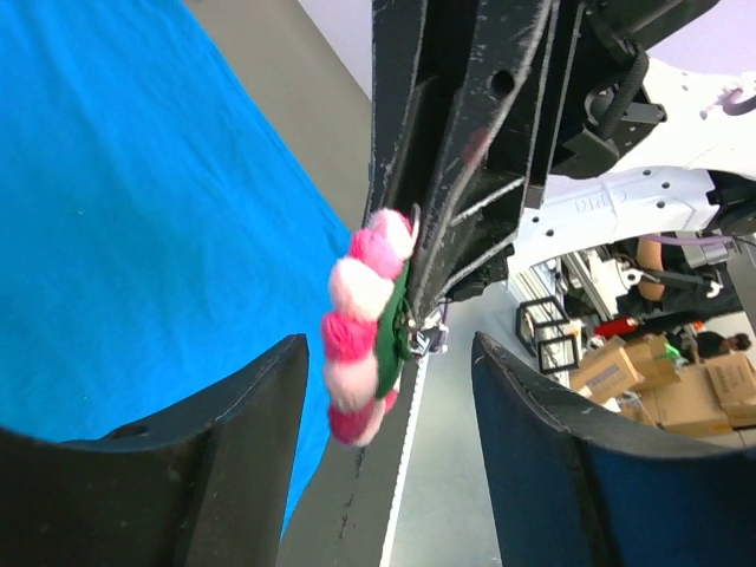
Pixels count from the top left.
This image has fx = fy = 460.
[request] Where does the blue T-shirt garment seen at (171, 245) sit laterally compared with the fingertips, in centimeters? Round it. Answer in a sentence.
[reply] To line the gripper up with the blue T-shirt garment, it needs to move 16 centimetres left.
[request] how far ahead of the gripper tips is the blue T-shirt garment along its axis
Measure in centimeters. Round it. Answer in a sentence.
[reply] The remaining forward travel before the fingers are even with the blue T-shirt garment is 16 centimetres.
